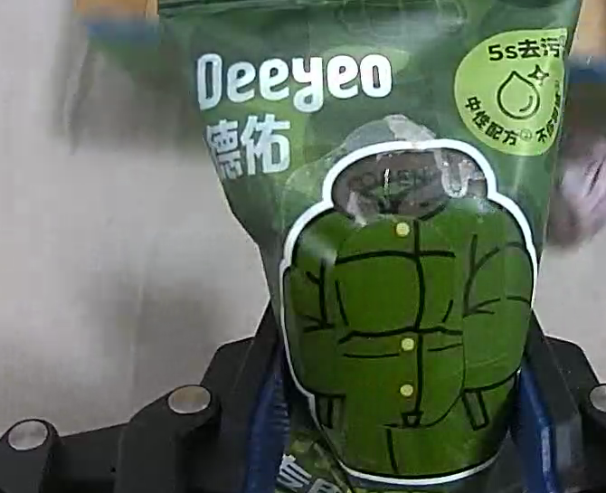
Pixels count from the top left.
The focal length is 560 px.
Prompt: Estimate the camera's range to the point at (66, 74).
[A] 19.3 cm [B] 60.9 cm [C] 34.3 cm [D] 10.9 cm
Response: [C] 34.3 cm

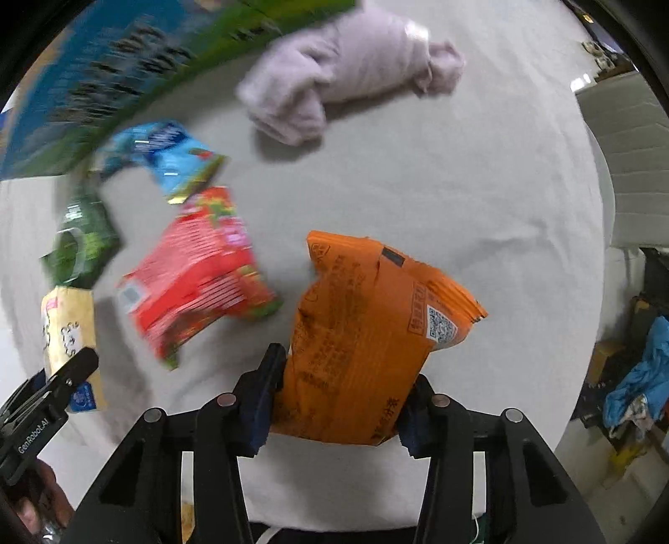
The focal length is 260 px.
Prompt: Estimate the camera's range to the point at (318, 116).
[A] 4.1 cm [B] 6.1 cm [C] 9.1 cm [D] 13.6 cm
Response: [C] 9.1 cm

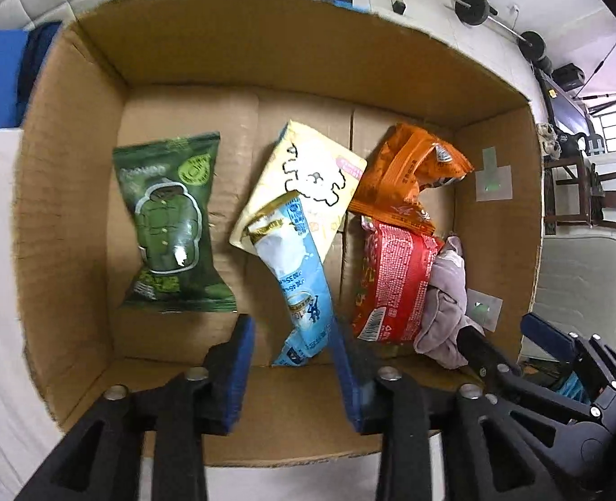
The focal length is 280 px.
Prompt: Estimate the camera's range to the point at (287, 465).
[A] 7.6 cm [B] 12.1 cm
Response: [B] 12.1 cm

